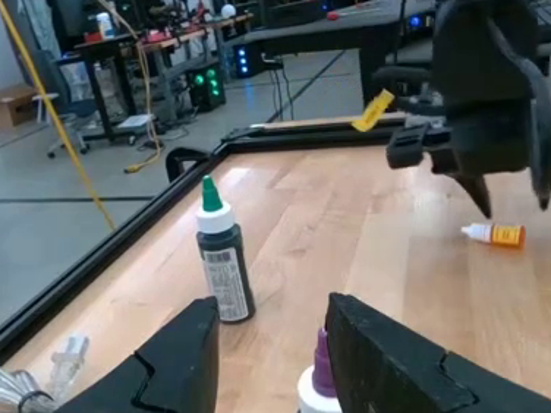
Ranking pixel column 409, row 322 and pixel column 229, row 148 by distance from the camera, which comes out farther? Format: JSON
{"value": "pixel column 229, row 148"}
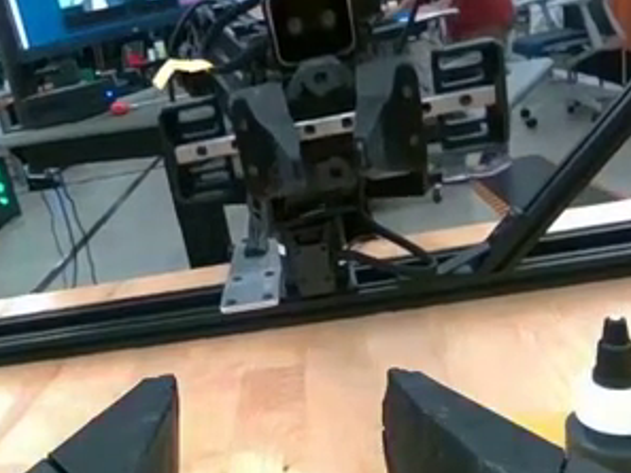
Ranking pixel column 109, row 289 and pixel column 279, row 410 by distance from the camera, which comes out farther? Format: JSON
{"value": "pixel column 109, row 289"}
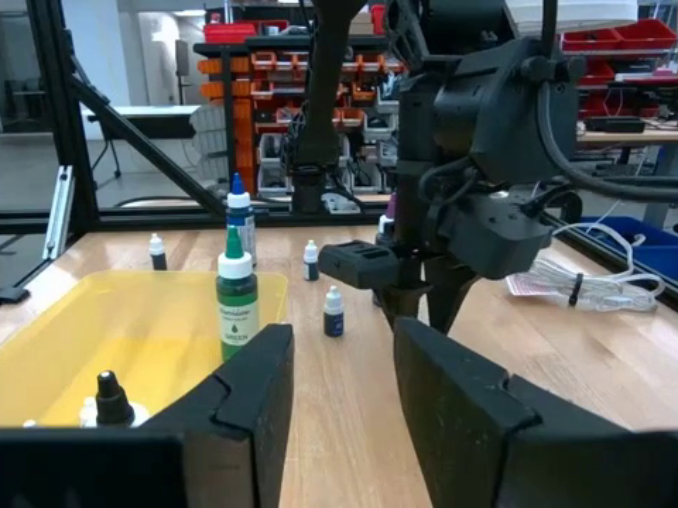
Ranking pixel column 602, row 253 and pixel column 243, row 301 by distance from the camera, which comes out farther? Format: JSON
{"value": "pixel column 602, row 253"}
